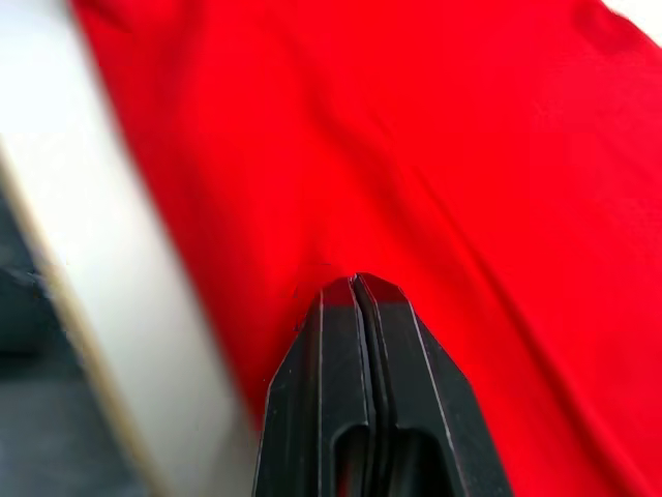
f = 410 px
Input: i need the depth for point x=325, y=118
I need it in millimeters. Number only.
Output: 131
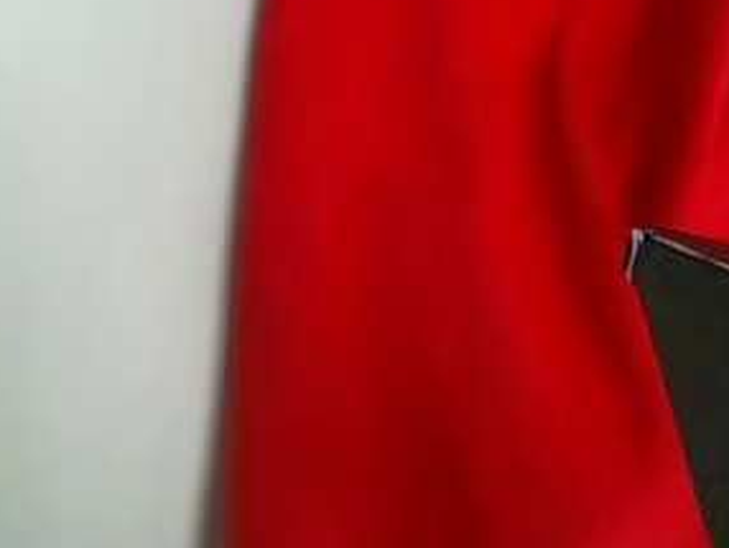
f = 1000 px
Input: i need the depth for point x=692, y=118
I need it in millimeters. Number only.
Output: 176
